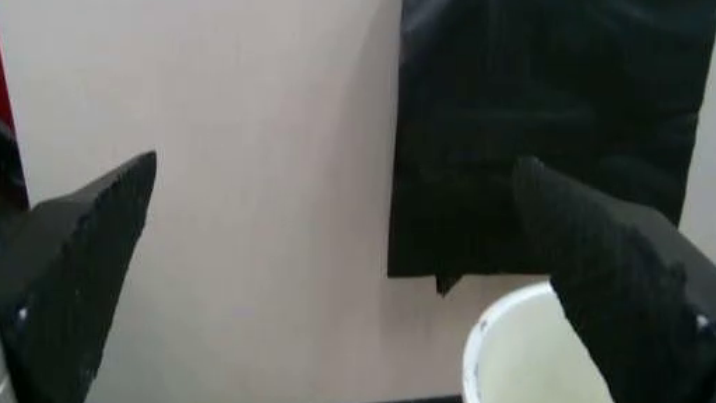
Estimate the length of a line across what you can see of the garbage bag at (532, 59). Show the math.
Real span ≈ 29.5 cm
Opposite edges: (402, 52), (708, 69)
Span in the image = √((708 − 402)² + (69 − 52)²) = 306 px
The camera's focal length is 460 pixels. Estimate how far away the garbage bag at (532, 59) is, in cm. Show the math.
Depth = focal length × real span ÷ span in the image = 460 × 29.5 ÷ 306 = 44.3 cm
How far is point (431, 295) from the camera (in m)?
0.585
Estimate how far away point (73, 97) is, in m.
0.508
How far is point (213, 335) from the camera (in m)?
0.582
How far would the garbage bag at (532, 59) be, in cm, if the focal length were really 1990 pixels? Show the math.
Depth = focal length × real span ÷ span in the image = 1990 × 29.5 ÷ 306 = 191.8 cm
